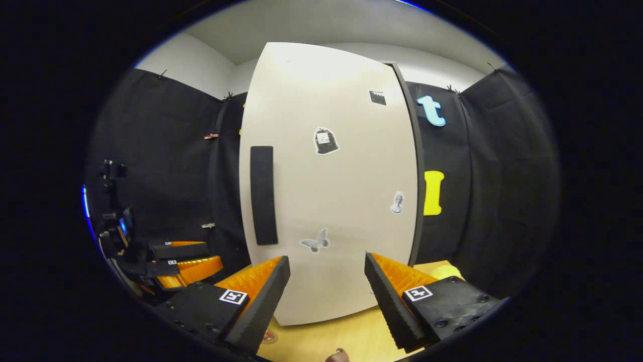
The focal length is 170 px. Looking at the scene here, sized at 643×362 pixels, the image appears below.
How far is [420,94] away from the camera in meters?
0.792

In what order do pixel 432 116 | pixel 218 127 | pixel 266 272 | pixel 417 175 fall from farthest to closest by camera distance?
pixel 218 127
pixel 432 116
pixel 417 175
pixel 266 272

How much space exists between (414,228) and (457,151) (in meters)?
0.884

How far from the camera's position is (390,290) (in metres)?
0.075

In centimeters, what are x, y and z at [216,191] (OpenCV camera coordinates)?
(-66.8, 4.6, 85.5)

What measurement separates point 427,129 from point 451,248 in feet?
3.012

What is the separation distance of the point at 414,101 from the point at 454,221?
93.4 centimetres

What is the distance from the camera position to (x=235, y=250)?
86.7cm

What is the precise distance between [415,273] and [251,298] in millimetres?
116

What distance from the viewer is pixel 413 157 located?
301 mm

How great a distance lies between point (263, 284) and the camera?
0.296ft

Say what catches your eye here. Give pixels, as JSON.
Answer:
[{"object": "tall white cabinet door", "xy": [331, 176]}]

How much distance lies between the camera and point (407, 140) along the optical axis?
0.299 metres

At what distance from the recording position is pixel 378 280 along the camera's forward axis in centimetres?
9.9

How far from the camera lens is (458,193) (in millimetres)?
758

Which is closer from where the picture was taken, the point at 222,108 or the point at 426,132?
the point at 426,132

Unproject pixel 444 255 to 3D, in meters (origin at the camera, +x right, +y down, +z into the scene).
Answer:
(0.847, 0.552, 0.775)

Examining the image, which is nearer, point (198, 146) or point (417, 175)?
point (417, 175)
